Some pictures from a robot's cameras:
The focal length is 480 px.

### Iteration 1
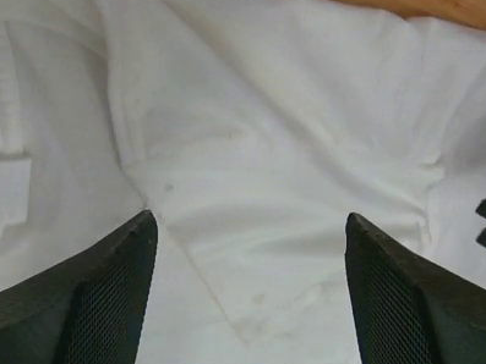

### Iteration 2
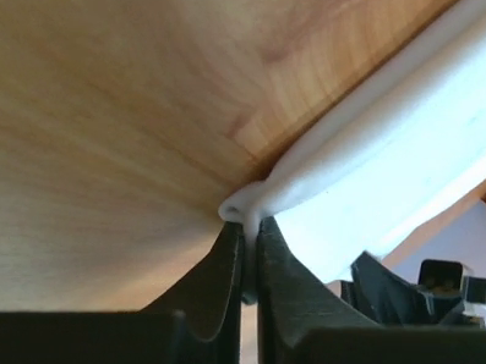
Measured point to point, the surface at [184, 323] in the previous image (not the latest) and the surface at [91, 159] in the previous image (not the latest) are 13.7 centimeters apart.
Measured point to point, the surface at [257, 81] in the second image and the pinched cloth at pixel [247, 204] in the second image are 4.6 centimeters apart.

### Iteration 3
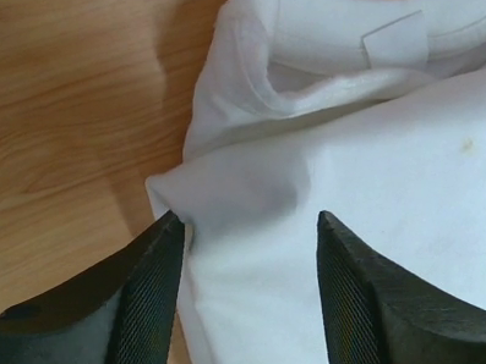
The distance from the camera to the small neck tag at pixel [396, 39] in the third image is 18.2 centimeters.
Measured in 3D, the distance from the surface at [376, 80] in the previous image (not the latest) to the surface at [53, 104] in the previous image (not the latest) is 8.7 centimeters.
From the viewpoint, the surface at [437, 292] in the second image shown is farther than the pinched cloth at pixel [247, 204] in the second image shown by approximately 28.9 centimeters.
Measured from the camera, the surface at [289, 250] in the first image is 32.8 centimeters away.
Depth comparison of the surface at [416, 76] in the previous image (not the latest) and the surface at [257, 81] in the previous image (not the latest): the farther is the surface at [416, 76] in the previous image (not the latest).
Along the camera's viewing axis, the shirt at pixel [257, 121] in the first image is 26.4 centimeters out.
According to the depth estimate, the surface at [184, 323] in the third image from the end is 31.3 centimeters from the camera.
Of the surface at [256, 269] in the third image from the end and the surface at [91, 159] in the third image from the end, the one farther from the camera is the surface at [256, 269] in the third image from the end.
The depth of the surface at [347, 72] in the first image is 27.4 centimeters.
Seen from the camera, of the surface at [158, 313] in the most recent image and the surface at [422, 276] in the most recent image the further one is the surface at [422, 276] in the most recent image.
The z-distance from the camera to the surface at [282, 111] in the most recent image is 14.1 centimeters.
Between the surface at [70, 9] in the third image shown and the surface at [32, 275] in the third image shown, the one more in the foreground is the surface at [70, 9] in the third image shown.
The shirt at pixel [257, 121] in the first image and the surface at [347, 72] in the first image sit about 6.1 centimeters from each other.
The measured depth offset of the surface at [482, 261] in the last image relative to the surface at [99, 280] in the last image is 15.9 centimeters.
